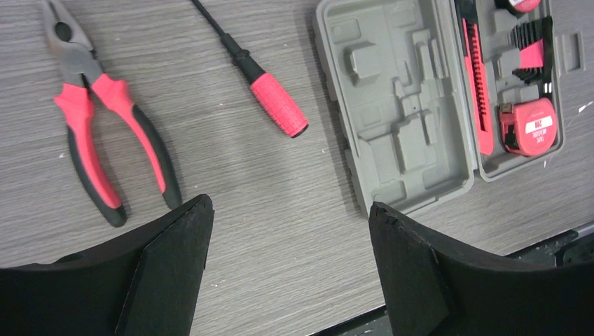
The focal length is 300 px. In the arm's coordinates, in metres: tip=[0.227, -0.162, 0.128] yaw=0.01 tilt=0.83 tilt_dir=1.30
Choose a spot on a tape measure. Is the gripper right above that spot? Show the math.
Tape measure: pixel (529, 118)
Where the gripper would land: (253, 179)
Error right in the image ≈ 0.281 m
Error up in the image ≈ 0.056 m
Image right, in the arm's axes = (cos(yaw), sin(yaw)) = (cos(0.01), sin(0.01)) = (1.000, 0.010)
Image up, in the arm's axes = (-sin(yaw), cos(yaw)) = (-0.010, 1.000)
Move = error right × image right + error up × image up = 0.281 × (1.000, 0.010) + 0.056 × (-0.010, 1.000) = (0.280, 0.059) m
New position = tip + move = (0.227, -0.162) + (0.280, 0.059) = (0.507, -0.103) m
Distance to move = √(0.280² + 0.059²) = 0.286 m
Lined up (within 0.02 m)? 0.286 ≥ 0.02, so no
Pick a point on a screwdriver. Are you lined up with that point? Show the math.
Screwdriver: pixel (279, 105)
Where the gripper would land: (253, 179)
Error right in the image ≈ 0.018 m
Error up in the image ≈ 0.061 m
Image right, in the arm's axes = (cos(yaw), sin(yaw)) = (cos(0.01), sin(0.01)) = (1.000, 0.010)
Image up, in the arm's axes = (-sin(yaw), cos(yaw)) = (-0.010, 1.000)
Move = error right × image right + error up × image up = 0.018 × (1.000, 0.010) + 0.061 × (-0.010, 1.000) = (0.017, 0.061) m
New position = tip + move = (0.227, -0.162) + (0.017, 0.061) = (0.244, -0.101) m
Distance to move = √(0.017² + 0.061²) = 0.063 m
Lined up (within 0.02 m)? 0.063 ≥ 0.02, so no
